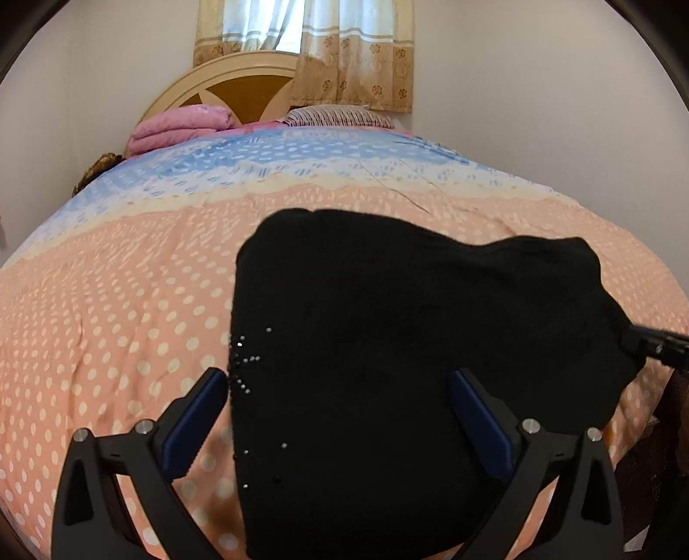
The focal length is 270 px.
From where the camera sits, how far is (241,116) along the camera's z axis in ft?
4.764

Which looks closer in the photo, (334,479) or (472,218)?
(334,479)

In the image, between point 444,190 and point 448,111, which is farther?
point 448,111

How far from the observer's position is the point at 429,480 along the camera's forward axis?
0.077 m

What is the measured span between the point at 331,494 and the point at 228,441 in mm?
59

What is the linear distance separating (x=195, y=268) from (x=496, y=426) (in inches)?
9.52

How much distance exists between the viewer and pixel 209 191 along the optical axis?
1.293ft

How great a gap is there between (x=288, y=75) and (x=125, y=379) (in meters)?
1.888

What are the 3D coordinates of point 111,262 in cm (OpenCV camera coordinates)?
(-28.2, -2.7, 23.3)

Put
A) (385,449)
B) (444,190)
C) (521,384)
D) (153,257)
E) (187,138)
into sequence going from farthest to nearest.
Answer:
(187,138) > (444,190) > (153,257) > (521,384) > (385,449)

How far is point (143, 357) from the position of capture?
0.134 m

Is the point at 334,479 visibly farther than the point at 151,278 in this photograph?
No

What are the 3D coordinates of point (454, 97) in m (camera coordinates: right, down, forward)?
(0.912, -1.512, 1.692)

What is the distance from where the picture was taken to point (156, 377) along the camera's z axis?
0.125 metres

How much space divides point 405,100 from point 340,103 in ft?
1.769

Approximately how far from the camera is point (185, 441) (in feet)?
0.201

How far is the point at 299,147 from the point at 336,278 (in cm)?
67.5

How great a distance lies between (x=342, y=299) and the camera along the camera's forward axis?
0.124m

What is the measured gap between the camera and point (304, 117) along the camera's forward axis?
1276 millimetres

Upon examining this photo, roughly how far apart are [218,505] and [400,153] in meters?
0.794

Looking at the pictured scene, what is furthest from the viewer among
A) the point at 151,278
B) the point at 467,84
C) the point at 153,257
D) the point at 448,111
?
the point at 448,111

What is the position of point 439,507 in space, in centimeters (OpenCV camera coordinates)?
(3.7, 8.3, 6.7)

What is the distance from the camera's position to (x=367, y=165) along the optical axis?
533mm
